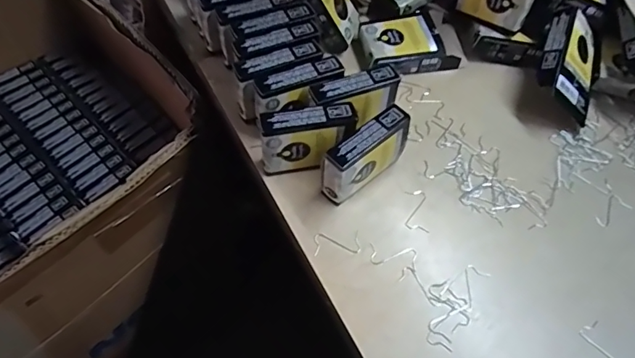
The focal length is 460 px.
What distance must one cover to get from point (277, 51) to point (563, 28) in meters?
0.25

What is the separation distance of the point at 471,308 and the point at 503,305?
0.02m

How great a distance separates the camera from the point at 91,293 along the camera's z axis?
1.626 feet

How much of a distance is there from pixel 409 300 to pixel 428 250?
4.1 cm

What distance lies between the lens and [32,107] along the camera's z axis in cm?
61.2

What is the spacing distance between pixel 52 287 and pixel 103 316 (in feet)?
0.46

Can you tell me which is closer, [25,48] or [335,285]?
[335,285]

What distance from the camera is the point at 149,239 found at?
513 millimetres

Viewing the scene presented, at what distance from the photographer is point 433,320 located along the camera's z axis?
0.33 meters

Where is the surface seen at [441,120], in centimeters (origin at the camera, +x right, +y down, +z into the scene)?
(11.1, -5.3, 41.7)

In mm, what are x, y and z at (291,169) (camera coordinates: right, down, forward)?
(-21, -8, 374)

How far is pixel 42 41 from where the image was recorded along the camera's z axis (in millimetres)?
682

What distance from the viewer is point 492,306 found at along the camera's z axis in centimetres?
33.3

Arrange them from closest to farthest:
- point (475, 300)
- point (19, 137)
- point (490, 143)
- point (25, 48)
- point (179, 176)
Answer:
1. point (475, 300)
2. point (490, 143)
3. point (179, 176)
4. point (19, 137)
5. point (25, 48)

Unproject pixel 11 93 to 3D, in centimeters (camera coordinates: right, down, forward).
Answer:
(-41.1, -11.5, 62.1)

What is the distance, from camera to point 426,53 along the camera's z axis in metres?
0.43

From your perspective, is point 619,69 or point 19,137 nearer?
point 619,69

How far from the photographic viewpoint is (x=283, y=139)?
344mm

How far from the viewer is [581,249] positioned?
0.36m

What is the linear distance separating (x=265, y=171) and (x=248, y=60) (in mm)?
89

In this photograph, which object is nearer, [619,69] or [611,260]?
[611,260]

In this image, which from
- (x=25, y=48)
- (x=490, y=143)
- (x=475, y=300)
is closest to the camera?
(x=475, y=300)

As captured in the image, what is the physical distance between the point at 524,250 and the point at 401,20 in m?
0.24
